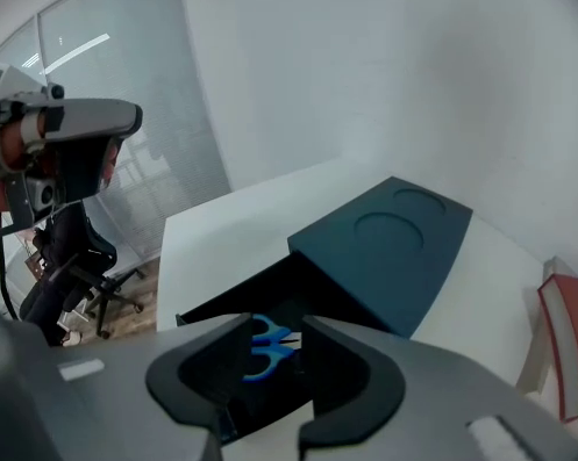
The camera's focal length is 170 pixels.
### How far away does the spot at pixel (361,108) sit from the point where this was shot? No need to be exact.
~43 centimeters

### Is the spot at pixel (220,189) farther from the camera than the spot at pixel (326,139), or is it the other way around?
The spot at pixel (220,189)

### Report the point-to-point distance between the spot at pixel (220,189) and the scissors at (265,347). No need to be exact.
~144 centimeters

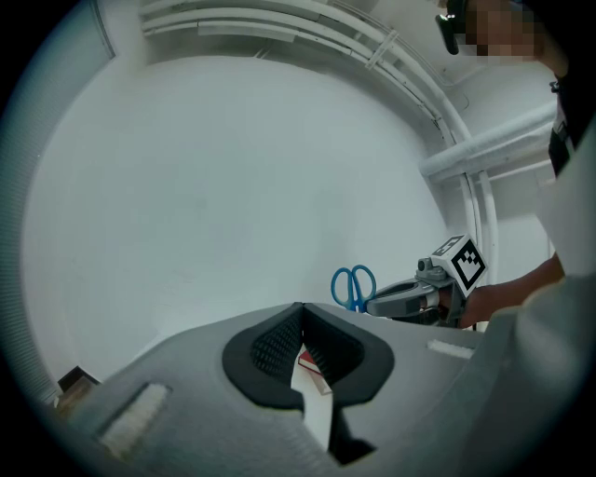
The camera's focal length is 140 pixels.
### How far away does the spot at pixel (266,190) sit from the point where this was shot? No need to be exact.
~57 centimeters

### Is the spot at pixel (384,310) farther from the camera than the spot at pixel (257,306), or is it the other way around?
The spot at pixel (257,306)

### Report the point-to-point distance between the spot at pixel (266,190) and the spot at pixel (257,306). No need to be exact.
~48 centimeters

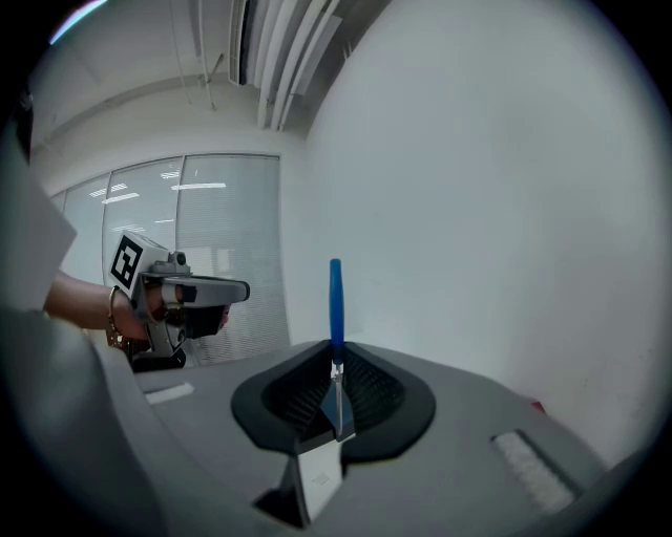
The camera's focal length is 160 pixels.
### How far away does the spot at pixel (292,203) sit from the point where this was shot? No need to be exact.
~158 centimeters

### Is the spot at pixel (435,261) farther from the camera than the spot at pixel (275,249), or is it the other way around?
The spot at pixel (275,249)

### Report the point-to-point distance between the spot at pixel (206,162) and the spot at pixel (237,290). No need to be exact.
~198 centimeters

